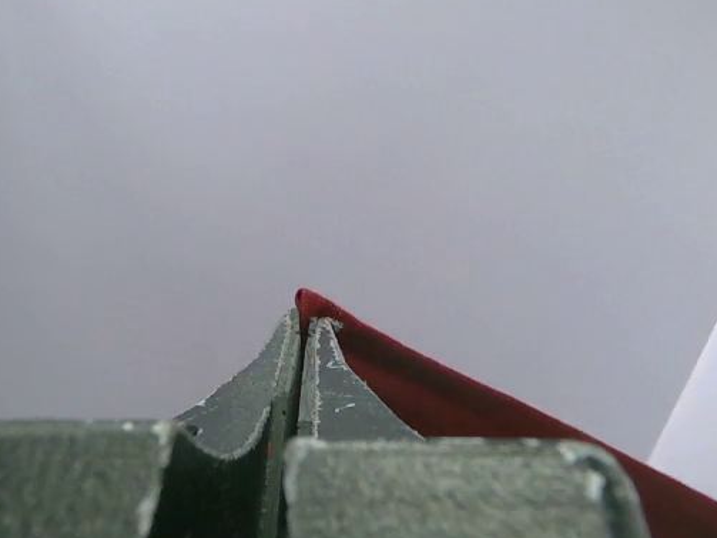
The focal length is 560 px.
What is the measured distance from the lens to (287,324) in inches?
5.34

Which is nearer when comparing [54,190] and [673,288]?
[54,190]

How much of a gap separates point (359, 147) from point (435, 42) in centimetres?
15.2

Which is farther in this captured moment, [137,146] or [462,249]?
[462,249]

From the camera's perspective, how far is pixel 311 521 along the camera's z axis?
0.031 m

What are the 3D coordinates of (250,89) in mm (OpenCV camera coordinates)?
(-118, -195, 598)

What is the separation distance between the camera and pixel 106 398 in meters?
0.628

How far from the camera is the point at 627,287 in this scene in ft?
2.757

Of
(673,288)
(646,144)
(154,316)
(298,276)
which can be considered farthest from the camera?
(673,288)

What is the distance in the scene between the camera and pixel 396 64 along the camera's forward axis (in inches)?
25.41

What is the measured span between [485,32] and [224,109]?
1.072 ft

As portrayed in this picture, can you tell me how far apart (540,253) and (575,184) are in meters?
0.102

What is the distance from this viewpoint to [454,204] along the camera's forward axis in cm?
71.2

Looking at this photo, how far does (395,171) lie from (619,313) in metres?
0.427

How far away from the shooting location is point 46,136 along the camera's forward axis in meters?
0.545

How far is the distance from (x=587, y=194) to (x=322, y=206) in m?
0.377

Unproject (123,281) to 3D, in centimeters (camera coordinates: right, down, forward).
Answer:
(-26.0, 1.4, 60.3)

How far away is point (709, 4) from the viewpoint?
0.766m

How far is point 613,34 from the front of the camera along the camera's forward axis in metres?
0.730

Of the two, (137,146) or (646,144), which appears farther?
(646,144)

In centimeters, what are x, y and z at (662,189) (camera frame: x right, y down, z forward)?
(43.4, -11.4, 81.4)

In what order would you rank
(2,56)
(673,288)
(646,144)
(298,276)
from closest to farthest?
1. (2,56)
2. (298,276)
3. (646,144)
4. (673,288)

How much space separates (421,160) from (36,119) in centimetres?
42.5
